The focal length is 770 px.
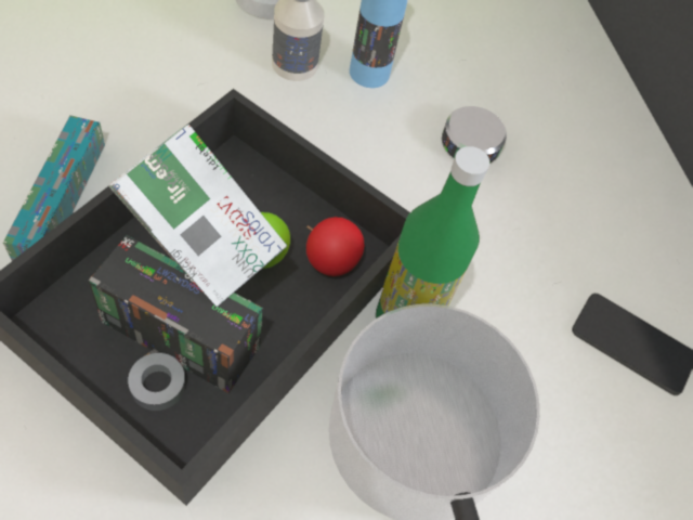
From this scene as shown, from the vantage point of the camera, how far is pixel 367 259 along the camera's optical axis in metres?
0.949

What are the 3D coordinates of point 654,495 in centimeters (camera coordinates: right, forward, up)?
(33.8, 84.2, -25.8)

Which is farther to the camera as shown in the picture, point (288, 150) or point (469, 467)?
point (288, 150)

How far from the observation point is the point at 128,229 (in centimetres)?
93.0

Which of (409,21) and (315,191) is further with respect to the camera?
(409,21)

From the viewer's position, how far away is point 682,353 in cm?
92.9

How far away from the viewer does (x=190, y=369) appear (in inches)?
33.09

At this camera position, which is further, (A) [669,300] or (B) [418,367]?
(A) [669,300]

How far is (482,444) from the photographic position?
0.843 metres

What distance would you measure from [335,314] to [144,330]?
0.203 m

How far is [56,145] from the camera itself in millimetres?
927

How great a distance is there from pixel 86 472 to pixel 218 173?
33.2cm

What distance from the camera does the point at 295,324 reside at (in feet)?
2.925

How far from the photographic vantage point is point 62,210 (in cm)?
90.0

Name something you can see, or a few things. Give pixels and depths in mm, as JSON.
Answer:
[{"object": "pot", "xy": [431, 413], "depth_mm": 855}, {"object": "phone", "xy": [635, 343], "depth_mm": 928}, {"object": "box", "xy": [57, 184], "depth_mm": 899}, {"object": "can", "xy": [474, 131], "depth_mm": 1037}]

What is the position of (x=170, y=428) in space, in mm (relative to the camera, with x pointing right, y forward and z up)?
(-186, 811, -178)

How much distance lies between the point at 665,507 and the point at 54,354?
2.249 ft

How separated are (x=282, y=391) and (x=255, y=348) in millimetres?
62
